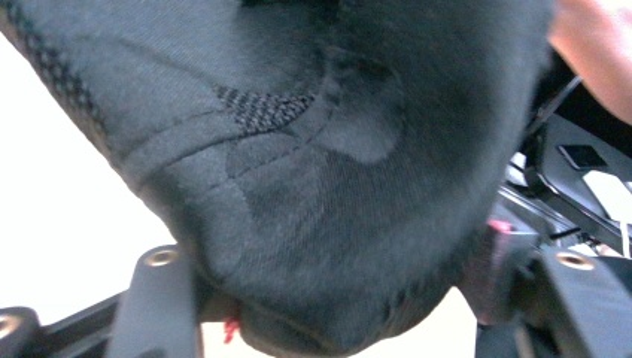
Assess if the surface at x=0, y=118 is at a larger distance from the camera than the surface at x=266, y=245. Return a boolean.

True

How far from the surface at x=128, y=208 is the surface at x=266, y=245, in cm? Just the number.

21.8

Give me the depth of the surface at x=327, y=243. Give it in cm. Just the number.

6.3

Estimate the distance between the camera and the surface at x=292, y=299. Give it in cm. Just the number.

6.1

What is the depth separation between the surface at x=346, y=267 and the surface at x=128, y=208, the farther of the two, in cm? Just the number.

17.2

Tell me the distance between the camera and the surface at x=446, y=212. Give it in cm. Just the number.

6.5

Say how far the surface at x=446, y=212 is from the surface at x=292, y=299. Give it in cm. Just the number.

3.5

If you stretched a string from the surface at x=0, y=118 straight to the surface at x=327, y=243, how long would it be, in cm? Just the number.

26.1

